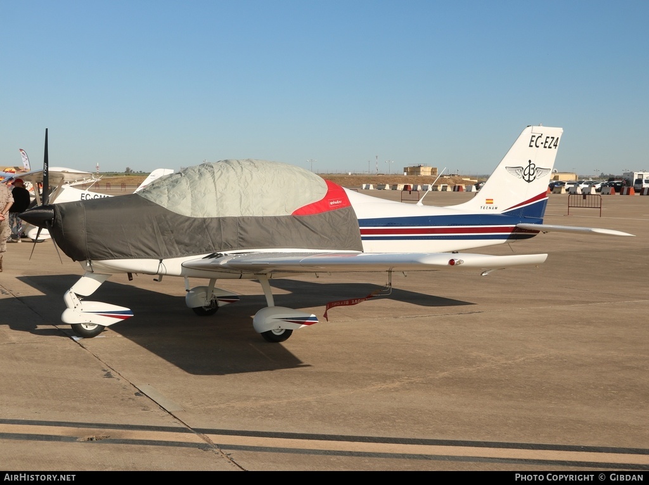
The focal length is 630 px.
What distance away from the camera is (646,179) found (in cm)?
7038

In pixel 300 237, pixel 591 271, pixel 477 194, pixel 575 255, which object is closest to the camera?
pixel 300 237

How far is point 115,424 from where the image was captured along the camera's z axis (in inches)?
187

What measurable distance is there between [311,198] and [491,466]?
4.74 metres

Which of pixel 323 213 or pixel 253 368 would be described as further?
pixel 323 213

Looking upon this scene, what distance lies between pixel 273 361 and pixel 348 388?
46.0 inches

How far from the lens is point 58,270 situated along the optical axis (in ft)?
43.2

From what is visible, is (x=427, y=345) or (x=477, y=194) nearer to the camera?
(x=427, y=345)

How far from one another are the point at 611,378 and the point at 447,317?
2.98 metres

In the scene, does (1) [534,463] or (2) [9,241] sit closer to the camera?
(1) [534,463]

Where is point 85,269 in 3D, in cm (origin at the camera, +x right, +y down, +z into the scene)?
(-283, 31, 748)

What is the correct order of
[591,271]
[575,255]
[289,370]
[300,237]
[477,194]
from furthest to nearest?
[575,255], [591,271], [477,194], [300,237], [289,370]

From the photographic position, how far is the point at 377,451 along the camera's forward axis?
4.29m

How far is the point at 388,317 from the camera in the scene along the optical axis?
8.80 m

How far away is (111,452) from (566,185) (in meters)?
79.2

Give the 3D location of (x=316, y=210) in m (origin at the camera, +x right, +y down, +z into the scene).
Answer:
(-0.10, -0.42, 8.16)

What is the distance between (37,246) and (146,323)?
11489 millimetres

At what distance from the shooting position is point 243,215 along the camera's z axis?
7734 millimetres

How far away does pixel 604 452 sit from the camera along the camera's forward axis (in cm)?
433

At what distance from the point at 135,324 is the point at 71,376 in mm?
2283

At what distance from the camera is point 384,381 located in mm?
5965

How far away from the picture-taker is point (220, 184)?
7766 millimetres

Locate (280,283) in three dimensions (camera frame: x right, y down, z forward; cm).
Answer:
(-83, 76, 1192)
